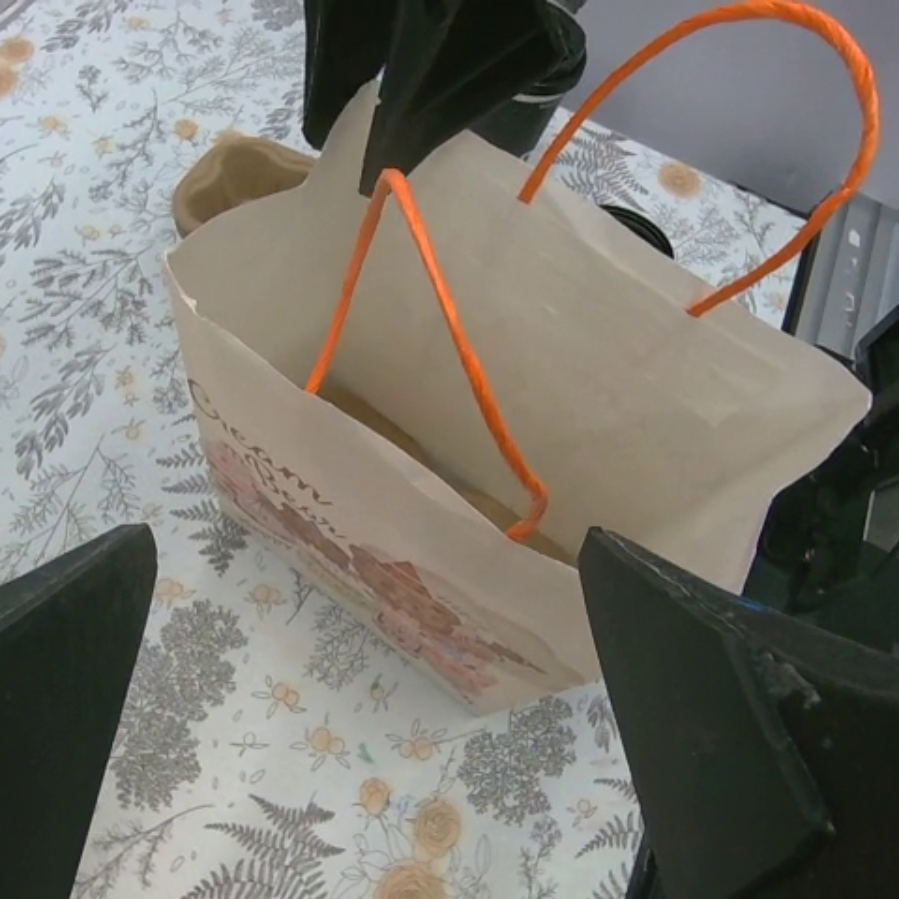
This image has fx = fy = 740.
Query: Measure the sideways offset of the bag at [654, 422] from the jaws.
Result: Right 11.8 cm.
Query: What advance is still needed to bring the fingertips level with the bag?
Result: ~12.6 cm.
